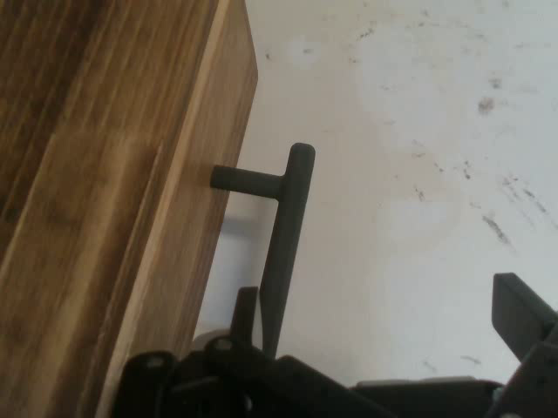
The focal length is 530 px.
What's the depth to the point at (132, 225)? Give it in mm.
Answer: It's roughly 220 millimeters from the lens.
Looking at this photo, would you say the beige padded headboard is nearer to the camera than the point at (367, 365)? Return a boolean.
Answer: No beige padded headboard in view, so I can't say.
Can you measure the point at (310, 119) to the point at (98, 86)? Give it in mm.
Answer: Best guess: 178 millimeters.
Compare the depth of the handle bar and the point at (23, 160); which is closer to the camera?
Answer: That's the point at (23, 160).
